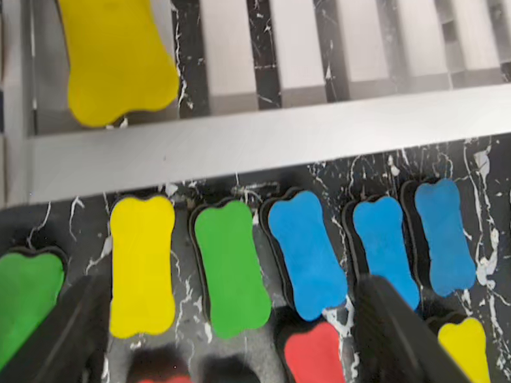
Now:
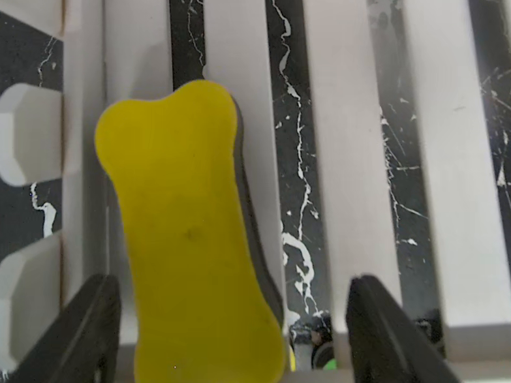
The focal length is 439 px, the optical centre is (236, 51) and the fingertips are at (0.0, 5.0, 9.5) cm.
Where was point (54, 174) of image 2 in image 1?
out of view
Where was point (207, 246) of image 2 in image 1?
[121, 14]
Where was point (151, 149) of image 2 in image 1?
out of view
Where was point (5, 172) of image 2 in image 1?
out of view
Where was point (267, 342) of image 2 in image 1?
[166, 74]
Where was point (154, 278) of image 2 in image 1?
[82, 35]
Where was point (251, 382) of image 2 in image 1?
[156, 99]
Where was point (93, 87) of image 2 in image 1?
out of view
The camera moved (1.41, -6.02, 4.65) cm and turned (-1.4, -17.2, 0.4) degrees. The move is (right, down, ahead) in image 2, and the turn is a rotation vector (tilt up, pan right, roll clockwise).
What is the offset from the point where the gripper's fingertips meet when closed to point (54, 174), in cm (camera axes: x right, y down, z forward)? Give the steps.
Match in image 1: out of view, so can't triangulate
Depth by eye ≈ 11.2 cm
Right of the camera ≈ -4.6 cm
Down from the camera ≈ 2.9 cm
Offset = (right, down, depth) − fingertips = (-4.6, 2.9, 11.2) − (0.0, 5.0, 9.5) = (-4.6, -2.1, 1.7) cm
Would closing now pinch that exact spot? no
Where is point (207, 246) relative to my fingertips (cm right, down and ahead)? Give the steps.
Match in image 1: (121, 14)
Lens distortion: small
Corrected for the turn = (121, 14) rotated by (1.4, 17.2, -0.4) degrees = (255, 5)
Parallax in y = 5 − 246 = -241 px
Pixels from centre = 5 − 51 = -46 px
Depth = (focal length × move down − pixels from centre × move ahead) ÷ parallax = (439 × (-6.02) − (-46) × 4.65) ÷ (-241) = (-2642.78 − (-213.9)) ÷ (-241) = -2428.88 ÷ (-241) = 10.1 cm
Right of the camera ≈ -0.7 cm
Down from the camera ≈ 4.2 cm
Offset = (right, down, depth) − fingertips = (-0.7, 4.2, 10.1) − (0.0, 5.0, 9.5) = (-0.7, -0.8, 0.6) cm
Would closing now pinch that exact spot? maybe
